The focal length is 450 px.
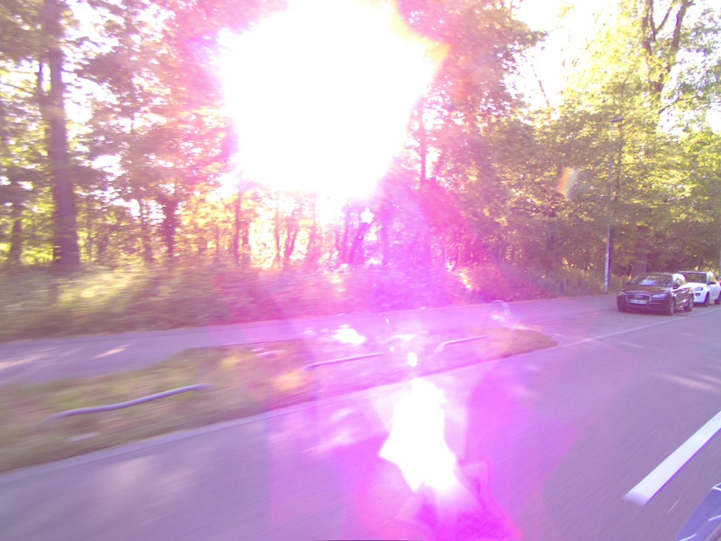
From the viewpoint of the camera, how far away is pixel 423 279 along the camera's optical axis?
15.6 metres

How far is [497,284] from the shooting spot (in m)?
16.5

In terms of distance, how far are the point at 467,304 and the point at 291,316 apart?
6.58 meters

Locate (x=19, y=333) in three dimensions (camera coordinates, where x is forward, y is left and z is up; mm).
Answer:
(7760, 5822, -1041)

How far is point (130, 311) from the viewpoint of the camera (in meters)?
8.82

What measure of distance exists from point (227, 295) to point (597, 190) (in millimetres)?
17940

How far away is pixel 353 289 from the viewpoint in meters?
12.8

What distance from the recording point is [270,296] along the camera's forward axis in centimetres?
1064

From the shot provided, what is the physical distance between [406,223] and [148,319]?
7769 millimetres

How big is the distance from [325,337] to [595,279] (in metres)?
18.1

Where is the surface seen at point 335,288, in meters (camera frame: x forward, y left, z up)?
(12.10, 0.67, -0.46)

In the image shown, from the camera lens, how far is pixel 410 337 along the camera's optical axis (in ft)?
28.9

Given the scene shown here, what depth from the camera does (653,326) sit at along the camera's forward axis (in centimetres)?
1154

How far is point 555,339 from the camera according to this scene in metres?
9.13

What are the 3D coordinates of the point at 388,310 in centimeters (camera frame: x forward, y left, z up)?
(1244, -79, -108)

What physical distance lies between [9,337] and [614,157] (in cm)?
2414

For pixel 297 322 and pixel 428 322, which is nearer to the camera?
pixel 297 322

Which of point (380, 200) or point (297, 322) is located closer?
point (297, 322)

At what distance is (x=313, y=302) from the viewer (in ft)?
37.2

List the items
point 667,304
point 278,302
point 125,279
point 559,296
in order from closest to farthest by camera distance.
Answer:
point 125,279
point 278,302
point 667,304
point 559,296

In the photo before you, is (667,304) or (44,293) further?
(667,304)

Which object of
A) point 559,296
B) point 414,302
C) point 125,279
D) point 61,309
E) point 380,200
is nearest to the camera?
point 61,309

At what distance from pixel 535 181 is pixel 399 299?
11.6m
